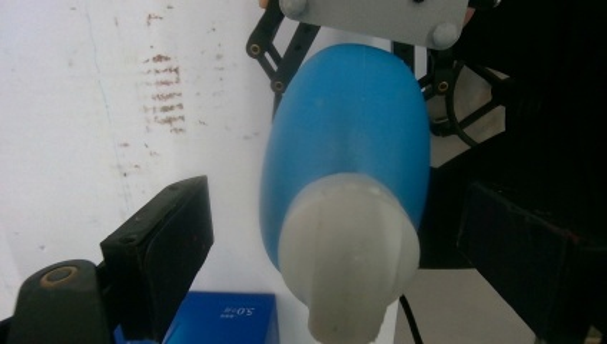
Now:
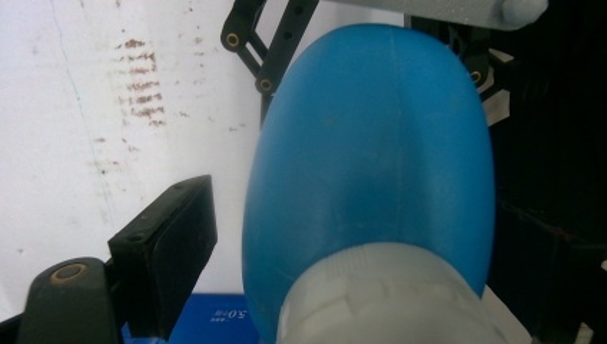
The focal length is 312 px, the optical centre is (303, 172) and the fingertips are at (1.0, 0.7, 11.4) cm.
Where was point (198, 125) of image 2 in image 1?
[215, 133]
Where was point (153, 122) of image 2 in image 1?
[174, 129]
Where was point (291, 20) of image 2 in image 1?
[300, 37]
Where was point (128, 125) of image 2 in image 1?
[150, 132]
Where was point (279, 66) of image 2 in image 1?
[290, 71]
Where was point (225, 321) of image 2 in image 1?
[234, 318]
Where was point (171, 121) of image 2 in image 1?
[190, 128]
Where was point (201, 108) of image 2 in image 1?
[218, 117]
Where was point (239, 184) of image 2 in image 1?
[253, 186]
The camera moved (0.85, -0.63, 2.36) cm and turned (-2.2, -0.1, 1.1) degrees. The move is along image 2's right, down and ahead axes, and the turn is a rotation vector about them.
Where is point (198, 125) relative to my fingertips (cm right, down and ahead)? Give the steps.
Same point in image 1: (215, 133)
Lens distortion: small
With the camera's turn undone = (215, 133) rotated by (2.2, 0.1, -1.1) degrees = (214, 122)
Disparity in x = 214 - 198 = 16 px
Pixels from centre = 214 - 303 = -89 px
Depth = (focal length · move right - pixels from centre · move ahead) / disparity = (312 · 0.85 - (-89) · 2.36) / 16 = (265.2 - (-210.04)) / 16 = 475.24 / 16 = 29.7 cm
Right of the camera = (x - centre x) · depth / focal length = (198 - 303) · 29.7 / 312 = -10.0 cm
Down from the camera = (y - centre y) · depth / focal length = (125 - 172) · 29.7 / 312 = -4.5 cm
From the fingertips = (right, down, depth) - fingertips = (-10.0, -4.5, 29.7) - (1.0, 0.7, 11.4) = (-11.0, -5.2, 18.3) cm
Between the fingers? no
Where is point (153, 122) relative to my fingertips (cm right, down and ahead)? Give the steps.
Same point in image 1: (174, 129)
Lens distortion: small
With the camera's turn undone = (174, 129) rotated by (2.2, 0.1, -1.1) degrees = (173, 119)
Disparity in x = 173 - 153 = 20 px
Pixels from centre = 173 - 303 = -130 px
Depth = (focal length · move right - pixels from centre · move ahead) / disparity = (312 · 0.85 - (-130) · 2.36) / 20 = (265.2 - (-306.8)) / 20 = 572 / 20 = 28.6 cm
Right of the camera = (x - centre x) · depth / focal length = (153 - 303) · 28.6 / 312 = -13.8 cm
Down from the camera = (y - centre y) · depth / focal length = (122 - 172) · 28.6 / 312 = -4.6 cm
From the fingertips = (right, down, depth) - fingertips = (-13.8, -4.6, 28.6) - (1.0, 0.7, 11.4) = (-14.8, -5.3, 17.2) cm
Between the fingers? no
